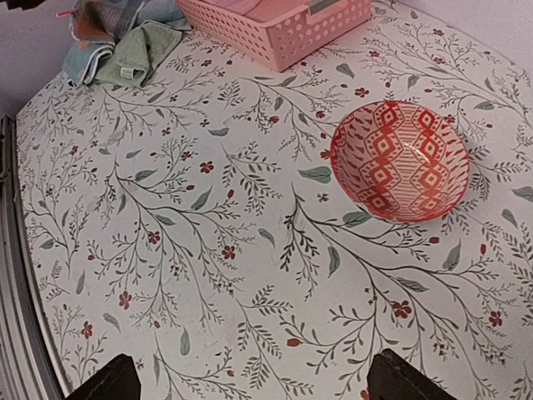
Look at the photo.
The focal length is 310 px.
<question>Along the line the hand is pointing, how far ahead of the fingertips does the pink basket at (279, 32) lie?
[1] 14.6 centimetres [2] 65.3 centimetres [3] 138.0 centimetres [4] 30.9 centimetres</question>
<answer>[4]</answer>
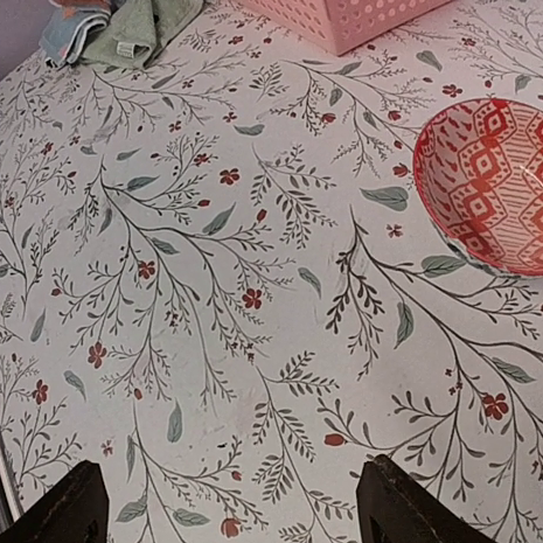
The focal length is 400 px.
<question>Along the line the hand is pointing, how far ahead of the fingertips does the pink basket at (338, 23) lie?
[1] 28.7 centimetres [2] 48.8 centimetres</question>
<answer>[1]</answer>
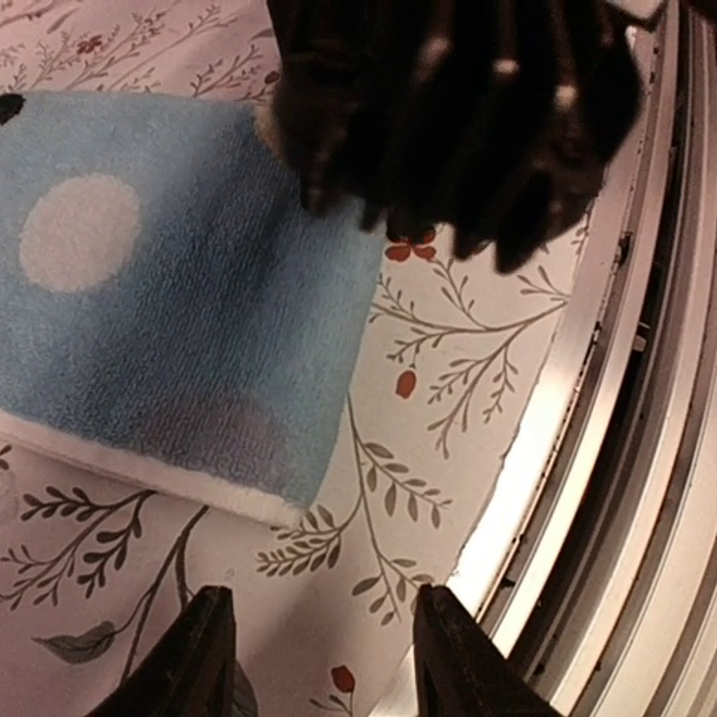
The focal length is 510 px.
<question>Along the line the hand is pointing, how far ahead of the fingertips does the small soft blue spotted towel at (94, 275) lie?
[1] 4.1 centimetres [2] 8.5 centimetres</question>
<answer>[2]</answer>
